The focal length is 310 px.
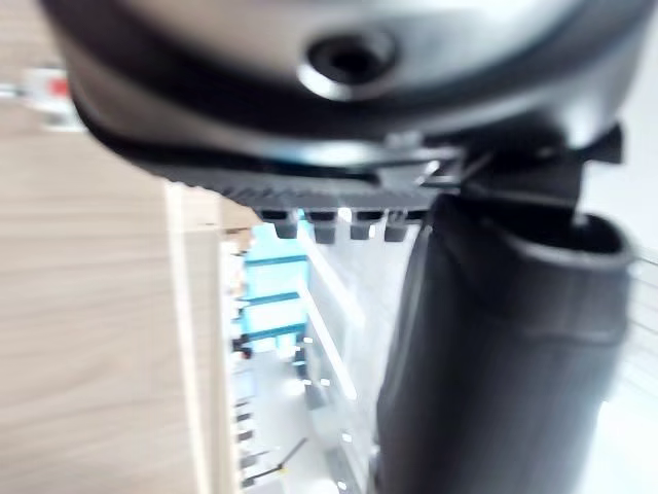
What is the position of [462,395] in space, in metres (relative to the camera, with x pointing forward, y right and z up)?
(0.040, 0.016, -0.017)

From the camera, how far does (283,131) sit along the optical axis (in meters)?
0.043

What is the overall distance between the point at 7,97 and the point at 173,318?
12.4 centimetres

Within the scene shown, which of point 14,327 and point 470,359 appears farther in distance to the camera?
point 14,327

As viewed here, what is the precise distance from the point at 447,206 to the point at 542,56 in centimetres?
2.0

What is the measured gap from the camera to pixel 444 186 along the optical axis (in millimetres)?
62

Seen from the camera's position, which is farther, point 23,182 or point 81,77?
point 23,182

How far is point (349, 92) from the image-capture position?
0.038 metres

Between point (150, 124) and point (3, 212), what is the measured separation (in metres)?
0.161

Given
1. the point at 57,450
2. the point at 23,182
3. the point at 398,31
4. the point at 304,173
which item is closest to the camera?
the point at 398,31

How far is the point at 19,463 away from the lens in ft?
0.533

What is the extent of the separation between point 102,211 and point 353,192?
0.150 metres

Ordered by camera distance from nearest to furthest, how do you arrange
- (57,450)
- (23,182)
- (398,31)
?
(398,31)
(23,182)
(57,450)

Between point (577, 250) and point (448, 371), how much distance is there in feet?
0.071

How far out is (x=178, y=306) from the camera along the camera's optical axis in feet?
0.587

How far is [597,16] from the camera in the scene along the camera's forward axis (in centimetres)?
3.1

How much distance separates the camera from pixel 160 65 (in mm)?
37

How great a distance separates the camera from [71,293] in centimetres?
15.6

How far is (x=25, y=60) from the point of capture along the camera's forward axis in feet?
0.405

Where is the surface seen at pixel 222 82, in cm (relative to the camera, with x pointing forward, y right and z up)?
(3.8, -1.5, 2.3)

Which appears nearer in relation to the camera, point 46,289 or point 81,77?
point 81,77

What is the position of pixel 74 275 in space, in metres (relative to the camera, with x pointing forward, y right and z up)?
(0.155, -0.136, -0.003)

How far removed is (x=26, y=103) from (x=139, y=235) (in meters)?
0.070
